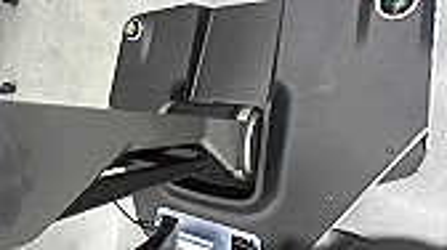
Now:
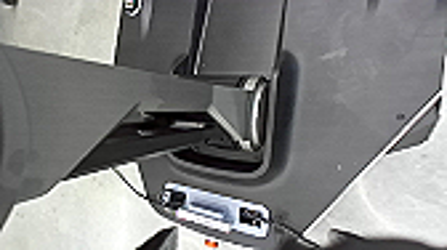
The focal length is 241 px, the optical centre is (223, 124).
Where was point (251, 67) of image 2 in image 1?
[246, 96]
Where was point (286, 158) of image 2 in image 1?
[278, 187]
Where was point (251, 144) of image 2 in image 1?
[243, 173]
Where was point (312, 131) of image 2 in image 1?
[304, 161]
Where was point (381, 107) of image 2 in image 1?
[371, 140]
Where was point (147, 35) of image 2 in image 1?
[146, 61]
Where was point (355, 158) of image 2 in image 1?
[347, 189]
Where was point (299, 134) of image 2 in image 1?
[291, 163]
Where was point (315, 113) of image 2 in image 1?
[307, 143]
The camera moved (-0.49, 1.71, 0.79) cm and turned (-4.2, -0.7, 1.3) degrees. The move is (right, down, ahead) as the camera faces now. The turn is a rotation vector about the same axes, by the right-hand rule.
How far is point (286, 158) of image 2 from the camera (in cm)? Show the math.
In image 1: (278, 187)
Lens distortion: small
Without the rotation = (278, 187) rotated by (4.2, 0.7, -1.3) degrees = (281, 167)
Shift in y = 167 - 158 = 9 px, too small to triangulate
Depth by eye ≈ 39.0 cm
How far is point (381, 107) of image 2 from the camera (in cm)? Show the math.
In image 1: (371, 140)
Lens distortion: small
Without the rotation = (371, 140) rotated by (4.2, 0.7, -1.3) degrees = (375, 119)
Shift in y = 119 - 107 = 12 px
Pixels from centre = 119 - 124 = -5 px
Depth = (focal length × move down - pixels from centre × move ahead) / shift = (241 × 1.71 - (-5) × 0.79) / 12 = (412.11 - (-3.95)) / 12 = 416.06 / 12 = 34.7 cm
